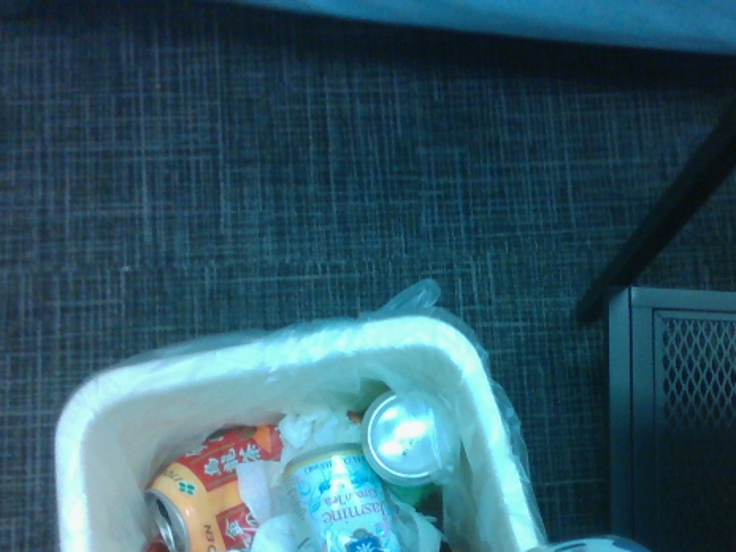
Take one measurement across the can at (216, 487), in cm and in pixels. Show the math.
True span ≈ 7.2 cm
Edge pixels: (207, 440), (230, 550)
Span in the image = √((230 - 207)² + (550 - 440)²) = 112 px
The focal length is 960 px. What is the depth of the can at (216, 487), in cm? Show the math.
Distance from the camera = focal length × true span / span in the image = 960 × 7.2 / 112 = 61.7 cm
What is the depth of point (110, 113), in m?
0.930
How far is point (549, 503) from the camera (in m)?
0.912
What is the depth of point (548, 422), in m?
0.923
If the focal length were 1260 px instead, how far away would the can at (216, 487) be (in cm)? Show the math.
Distance from the camera = focal length × true span / span in the image = 1260 × 7.2 / 112 = 81.0 cm
